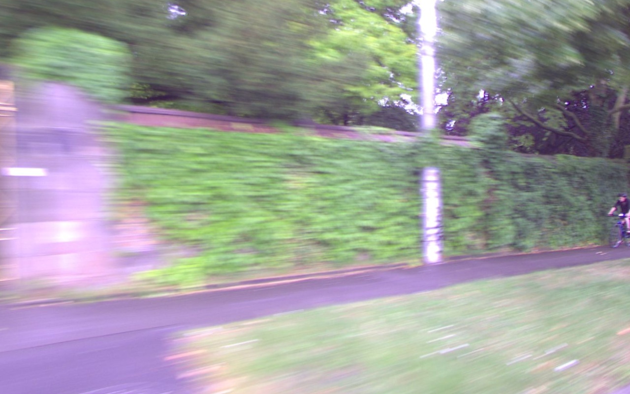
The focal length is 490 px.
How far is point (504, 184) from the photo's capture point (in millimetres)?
11267

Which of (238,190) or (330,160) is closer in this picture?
(238,190)

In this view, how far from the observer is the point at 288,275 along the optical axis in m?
7.92

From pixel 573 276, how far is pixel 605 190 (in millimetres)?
8567

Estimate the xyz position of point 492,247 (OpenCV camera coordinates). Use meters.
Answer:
(4.20, 1.16, 11.15)

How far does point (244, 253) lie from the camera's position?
7.80 m

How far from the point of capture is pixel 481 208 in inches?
435

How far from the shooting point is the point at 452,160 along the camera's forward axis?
10433mm

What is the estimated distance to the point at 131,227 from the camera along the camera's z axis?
7.06 metres

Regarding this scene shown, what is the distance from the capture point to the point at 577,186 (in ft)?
44.5

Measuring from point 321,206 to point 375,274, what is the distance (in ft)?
4.92

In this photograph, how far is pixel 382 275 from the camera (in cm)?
813

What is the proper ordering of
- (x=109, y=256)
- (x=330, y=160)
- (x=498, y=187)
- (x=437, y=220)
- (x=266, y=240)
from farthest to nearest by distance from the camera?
(x=498, y=187)
(x=437, y=220)
(x=330, y=160)
(x=266, y=240)
(x=109, y=256)

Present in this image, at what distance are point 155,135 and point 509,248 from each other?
27.5 ft

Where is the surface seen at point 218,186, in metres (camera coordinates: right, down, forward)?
(-1.41, -0.15, 7.52)

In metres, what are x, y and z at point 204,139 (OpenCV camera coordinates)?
(-1.58, -0.81, 7.36)

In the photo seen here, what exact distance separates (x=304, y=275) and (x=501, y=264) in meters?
4.08

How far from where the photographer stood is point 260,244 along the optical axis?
8.01 m

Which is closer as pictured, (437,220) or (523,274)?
(523,274)

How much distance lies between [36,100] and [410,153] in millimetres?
6358

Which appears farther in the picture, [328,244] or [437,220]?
[437,220]

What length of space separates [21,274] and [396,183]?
625cm

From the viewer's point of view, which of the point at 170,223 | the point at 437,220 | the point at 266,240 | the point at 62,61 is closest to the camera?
the point at 62,61
